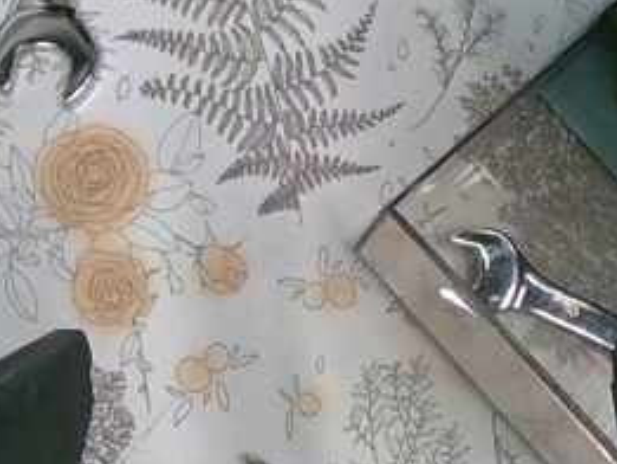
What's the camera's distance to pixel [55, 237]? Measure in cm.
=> 33.5
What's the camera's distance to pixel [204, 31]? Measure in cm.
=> 35.8
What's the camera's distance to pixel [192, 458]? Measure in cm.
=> 32.5
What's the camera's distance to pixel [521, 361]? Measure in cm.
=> 30.4
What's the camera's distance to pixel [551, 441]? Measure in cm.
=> 32.4
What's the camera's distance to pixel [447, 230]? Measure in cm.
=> 35.3
